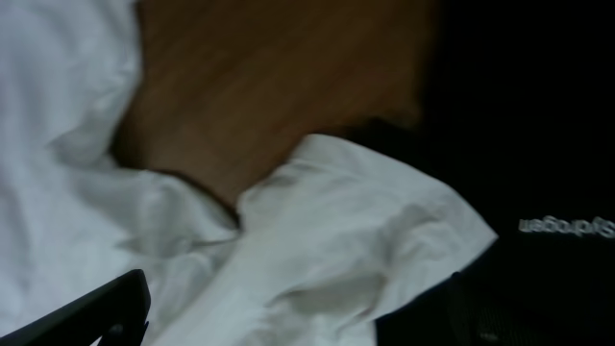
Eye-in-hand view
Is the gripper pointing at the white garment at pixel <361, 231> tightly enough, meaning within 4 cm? Nope.
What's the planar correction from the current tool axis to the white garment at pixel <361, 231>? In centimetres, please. 4.3 right; 6.8 down
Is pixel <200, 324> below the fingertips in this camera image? Yep.
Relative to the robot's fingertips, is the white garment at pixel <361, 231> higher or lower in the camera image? Higher.
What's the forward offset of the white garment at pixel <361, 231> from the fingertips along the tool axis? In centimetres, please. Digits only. 12.6
